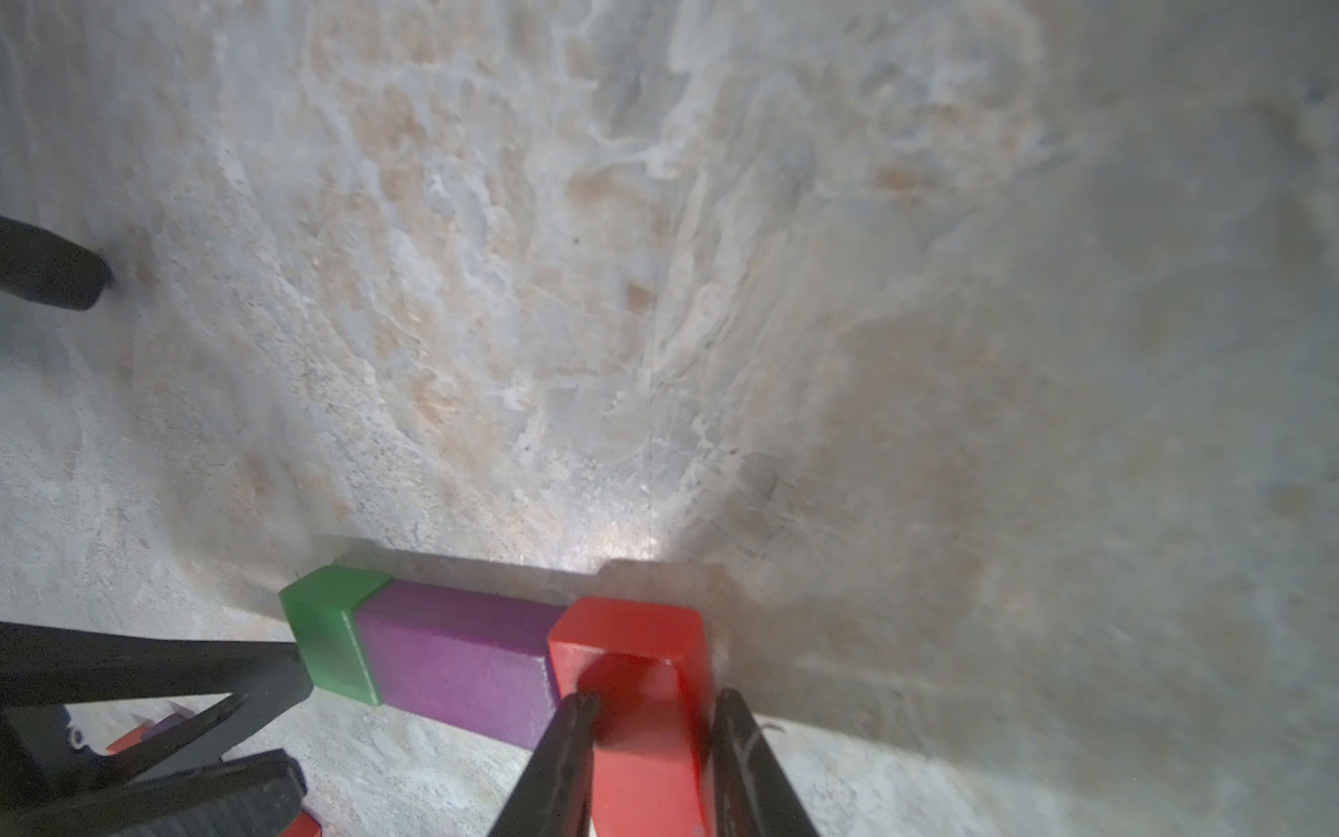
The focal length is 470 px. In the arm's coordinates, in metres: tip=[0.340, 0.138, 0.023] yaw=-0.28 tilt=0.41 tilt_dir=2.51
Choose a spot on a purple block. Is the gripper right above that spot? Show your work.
Purple block: pixel (457, 646)
Where the gripper would land: (654, 707)
Error right in the image: about -0.046 m
Error up in the image: about 0.003 m
Image right, in the arm's axes = (cos(yaw), sin(yaw)) = (cos(-0.28), sin(-0.28)) = (0.961, -0.276)
Image up, in the arm's axes = (-sin(yaw), cos(yaw)) = (0.276, 0.961)
Move = error right * image right + error up * image up = -0.046 * (0.961, -0.276) + 0.003 * (0.276, 0.961) = (-0.043, 0.016) m
Goal = tip + move = (0.340, 0.138) + (-0.043, 0.016) = (0.297, 0.154) m
Distance to move = sqrt((-0.043)^2 + 0.016^2) = 0.046 m
Lined up (within 0.02 m)? 0.046 >= 0.02, so no
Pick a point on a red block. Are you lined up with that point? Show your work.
Red block: pixel (625, 649)
Where the gripper would land: (654, 707)
Error right in the image: about -0.004 m
Error up in the image: about 0.017 m
Image right, in the arm's axes = (cos(yaw), sin(yaw)) = (cos(-0.28), sin(-0.28)) = (0.961, -0.276)
Image up, in the arm's axes = (-sin(yaw), cos(yaw)) = (0.276, 0.961)
Move = error right * image right + error up * image up = -0.004 * (0.961, -0.276) + 0.017 * (0.276, 0.961) = (0.001, 0.017) m
Goal = tip + move = (0.340, 0.138) + (0.001, 0.017) = (0.341, 0.155) m
Distance to move = sqrt(0.001^2 + 0.017^2) = 0.017 m
Lined up (within 0.02 m)? 0.017 < 0.02, so yes
